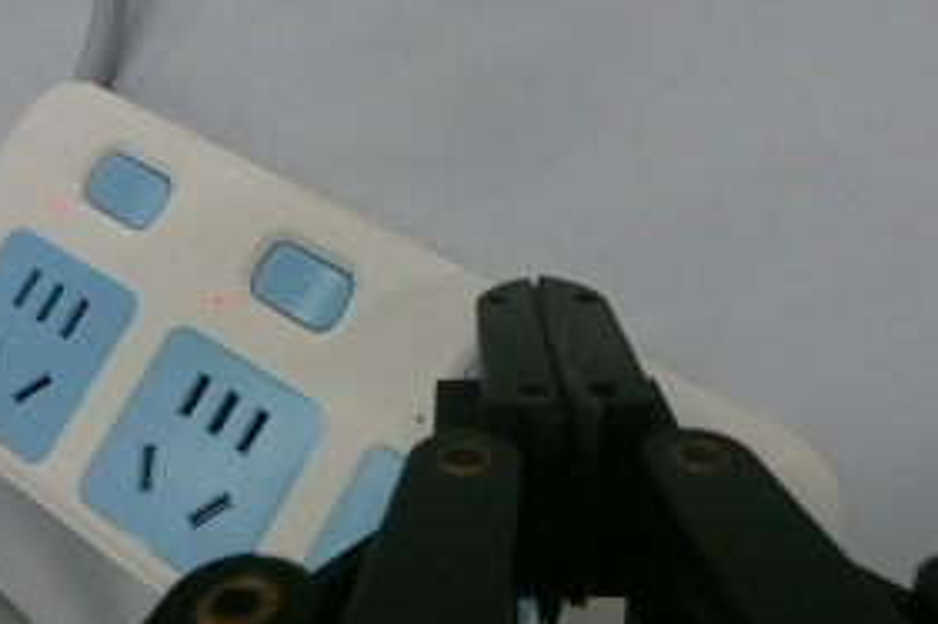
Prompt: If the photo were flipped upside down, which of the blue switch or the white power strip would end up nearer the top edge?
Options: the blue switch | the white power strip
Response: the white power strip

Prompt: Would the white power strip mostly fit inside a crop of the image's right half?
Options: no | yes
Response: no

Prompt: Which side of the blue switch do I nudge, left or right, so it ends up farther from the middle of the image?
Options: left | right
Response: right

Prompt: If the picture were mirrored top-to-bottom, would the blue switch then sit nearer the bottom edge than the white power strip?
Options: yes | no
Response: yes

Prompt: Would cropping away the right half of the photo leave the white power strip in it?
Options: yes | no
Response: yes

